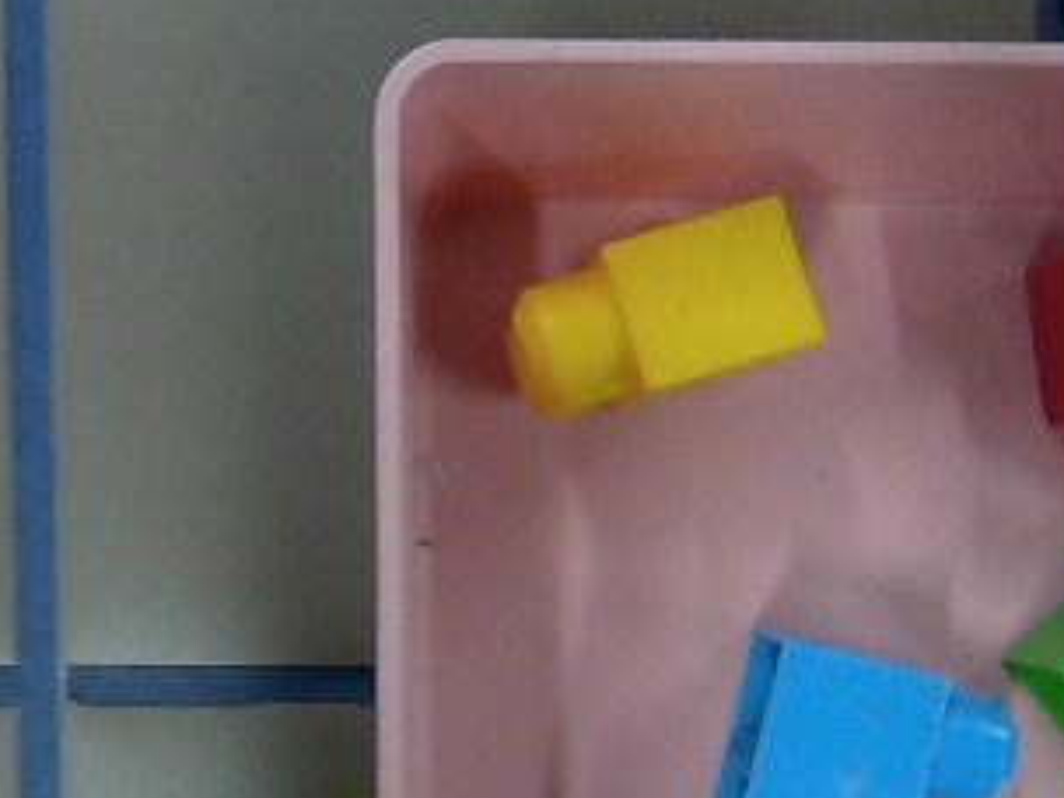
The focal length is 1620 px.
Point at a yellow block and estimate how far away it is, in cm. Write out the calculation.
Pixel: (701, 295)
Opposite edges: (512, 357), (799, 265)
Span in the image = √((799 - 512)² + (357 - 265)²) = 301 px
Actual span ≈ 6.4 cm
Distance from the camera = focal length × actual span / span in the image = 1620 × 6.4 / 301 = 34.4 cm
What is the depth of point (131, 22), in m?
0.393
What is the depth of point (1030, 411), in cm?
38.8
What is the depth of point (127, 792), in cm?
38.8
